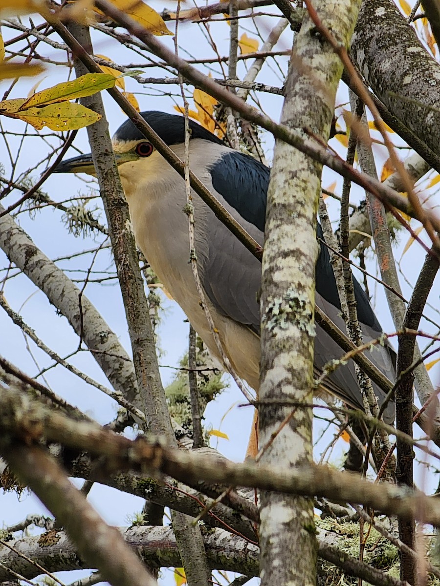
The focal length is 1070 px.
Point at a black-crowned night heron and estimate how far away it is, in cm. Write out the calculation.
Location: (223, 247)
Edge pixels: (117, 130), (387, 421)
Size in the image = √((387 − 117)² + (421 − 130)²) = 397 px
Actual size ≈ 43.0 cm
Distance from the camera = focal length × actual size ÷ size in the image = 1070 × 43.0 ÷ 397 = 115.9 cm
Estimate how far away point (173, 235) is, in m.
1.15
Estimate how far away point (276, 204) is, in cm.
67.1
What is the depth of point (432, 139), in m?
0.79
